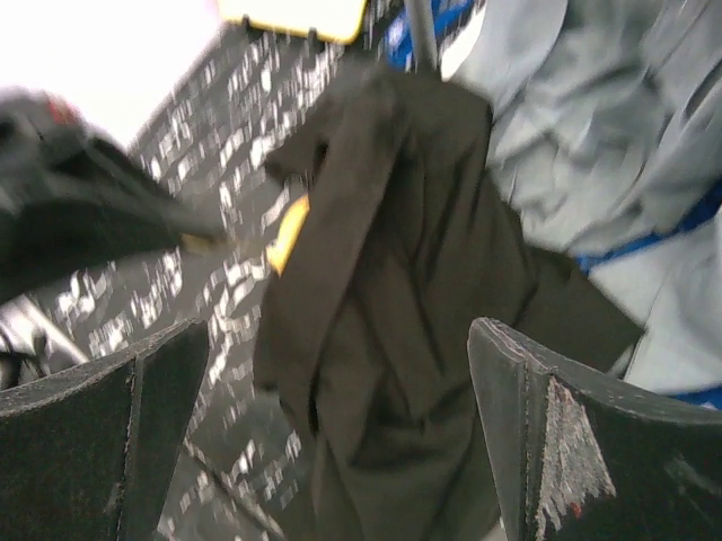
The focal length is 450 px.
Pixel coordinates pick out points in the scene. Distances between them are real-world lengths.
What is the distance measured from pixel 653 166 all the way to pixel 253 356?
416 mm

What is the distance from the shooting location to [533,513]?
0.303 feet

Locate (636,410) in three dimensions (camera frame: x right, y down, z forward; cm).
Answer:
(4.1, 2.0, 6.5)

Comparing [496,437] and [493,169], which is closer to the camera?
[496,437]

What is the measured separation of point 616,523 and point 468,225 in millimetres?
340

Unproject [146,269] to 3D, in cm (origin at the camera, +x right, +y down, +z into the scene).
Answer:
(-29.9, -0.7, 61.2)

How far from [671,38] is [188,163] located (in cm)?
60.0

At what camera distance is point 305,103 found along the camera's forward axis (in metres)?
0.639

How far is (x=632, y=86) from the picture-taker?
35.9 centimetres

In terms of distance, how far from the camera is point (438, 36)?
0.610 metres

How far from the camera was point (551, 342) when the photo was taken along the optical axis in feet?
1.134

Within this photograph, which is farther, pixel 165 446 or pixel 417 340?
pixel 417 340

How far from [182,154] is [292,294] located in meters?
0.515

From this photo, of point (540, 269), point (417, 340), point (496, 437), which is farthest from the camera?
point (540, 269)

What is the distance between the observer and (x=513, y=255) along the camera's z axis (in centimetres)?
37.5

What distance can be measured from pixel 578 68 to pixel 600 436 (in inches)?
17.35

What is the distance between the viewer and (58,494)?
76 mm

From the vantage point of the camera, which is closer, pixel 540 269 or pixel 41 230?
pixel 41 230

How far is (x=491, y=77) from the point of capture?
507 millimetres

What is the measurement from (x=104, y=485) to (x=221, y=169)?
23.75 inches

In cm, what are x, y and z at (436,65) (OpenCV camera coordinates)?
(8.7, -24.4, 51.6)

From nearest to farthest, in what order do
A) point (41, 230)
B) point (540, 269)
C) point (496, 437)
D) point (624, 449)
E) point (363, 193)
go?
point (624, 449) → point (496, 437) → point (41, 230) → point (363, 193) → point (540, 269)

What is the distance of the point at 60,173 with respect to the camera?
0.595 ft
